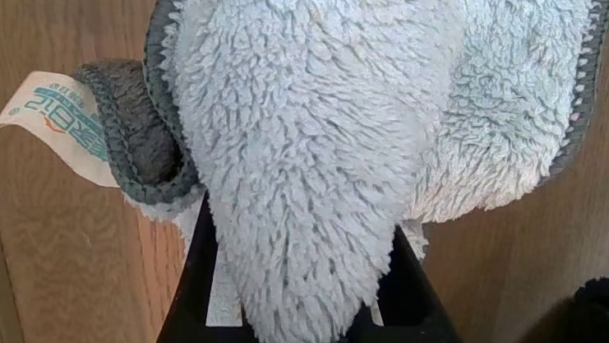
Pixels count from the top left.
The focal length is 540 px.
The camera sees the surface at (64, 296) at a depth of 18.6 inches.
The floor seen at (62, 231) has a depth from the camera of 17.6 inches.
The image puts the surface at (587, 299) at a depth of 17.9 inches.
The distance from the camera to the surface at (449, 265) is 18.4 inches.
